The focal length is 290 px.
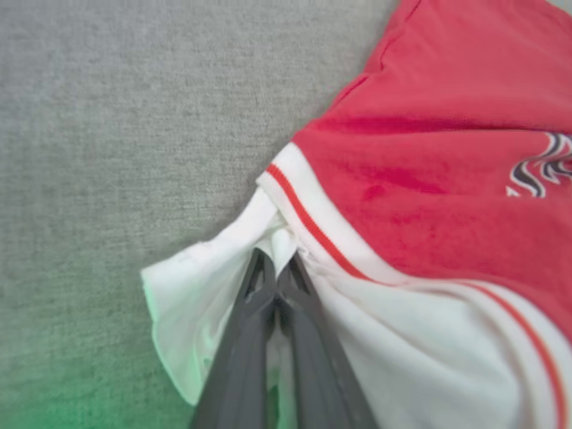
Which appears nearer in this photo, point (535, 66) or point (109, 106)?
point (109, 106)

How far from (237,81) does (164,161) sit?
1.88 inches

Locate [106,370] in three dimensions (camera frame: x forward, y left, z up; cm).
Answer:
(8.1, 5.1, -4.4)

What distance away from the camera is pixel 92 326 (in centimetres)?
8.3

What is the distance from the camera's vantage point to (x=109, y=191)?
0.097m

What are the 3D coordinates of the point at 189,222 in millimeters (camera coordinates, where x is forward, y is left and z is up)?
(98, 33, -3)

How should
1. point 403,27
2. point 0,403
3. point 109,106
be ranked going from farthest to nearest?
point 403,27 → point 109,106 → point 0,403

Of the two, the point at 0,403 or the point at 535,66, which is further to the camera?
the point at 535,66

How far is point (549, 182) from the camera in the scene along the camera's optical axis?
0.520 ft

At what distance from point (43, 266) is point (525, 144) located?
220 mm

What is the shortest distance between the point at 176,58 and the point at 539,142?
0.627 feet

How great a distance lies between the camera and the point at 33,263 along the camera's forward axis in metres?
0.085

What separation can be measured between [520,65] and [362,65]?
5.05 inches

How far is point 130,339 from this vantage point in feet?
0.276

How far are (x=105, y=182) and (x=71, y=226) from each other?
1.8 cm

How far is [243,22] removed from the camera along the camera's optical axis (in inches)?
5.40

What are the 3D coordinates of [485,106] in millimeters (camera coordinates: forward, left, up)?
(160, -110, 59)

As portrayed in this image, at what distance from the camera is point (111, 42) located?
0.120m

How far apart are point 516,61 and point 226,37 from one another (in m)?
0.191

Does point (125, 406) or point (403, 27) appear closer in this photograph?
point (125, 406)

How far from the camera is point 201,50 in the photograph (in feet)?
0.413

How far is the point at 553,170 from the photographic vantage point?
16.1 cm

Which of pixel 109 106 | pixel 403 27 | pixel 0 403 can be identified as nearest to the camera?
pixel 0 403
